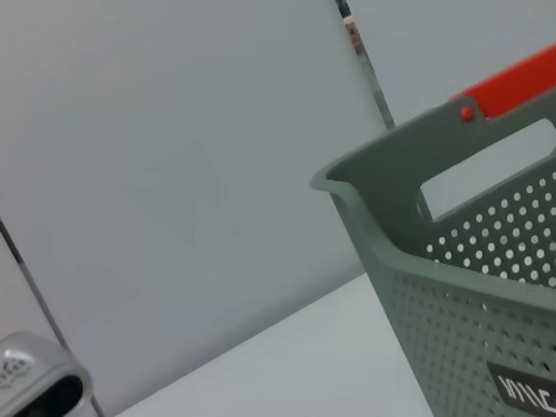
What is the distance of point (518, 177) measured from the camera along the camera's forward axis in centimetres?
55.2

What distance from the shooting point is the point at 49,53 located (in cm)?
82.9

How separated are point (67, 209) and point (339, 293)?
27.8cm

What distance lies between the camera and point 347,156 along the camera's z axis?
1.653ft

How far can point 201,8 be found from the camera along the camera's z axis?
0.864 metres

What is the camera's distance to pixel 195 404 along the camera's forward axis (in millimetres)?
793

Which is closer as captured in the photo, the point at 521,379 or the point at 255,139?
the point at 521,379

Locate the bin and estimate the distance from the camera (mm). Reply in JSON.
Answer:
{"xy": [555, 311], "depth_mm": 311}

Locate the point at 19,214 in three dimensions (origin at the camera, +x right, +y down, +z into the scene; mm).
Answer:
(-240, 5, 840)

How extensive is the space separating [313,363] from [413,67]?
1.025 ft

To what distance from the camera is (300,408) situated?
2.270ft

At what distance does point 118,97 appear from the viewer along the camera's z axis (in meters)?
0.853

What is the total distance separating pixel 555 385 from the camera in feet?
1.132

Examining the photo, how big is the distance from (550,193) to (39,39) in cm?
49.4

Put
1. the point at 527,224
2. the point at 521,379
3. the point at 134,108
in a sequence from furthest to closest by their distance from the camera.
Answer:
the point at 134,108, the point at 527,224, the point at 521,379

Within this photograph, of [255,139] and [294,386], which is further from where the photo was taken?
[255,139]

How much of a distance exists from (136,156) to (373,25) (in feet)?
0.892

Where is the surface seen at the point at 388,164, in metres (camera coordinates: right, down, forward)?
(0.064, -0.026, 0.517)
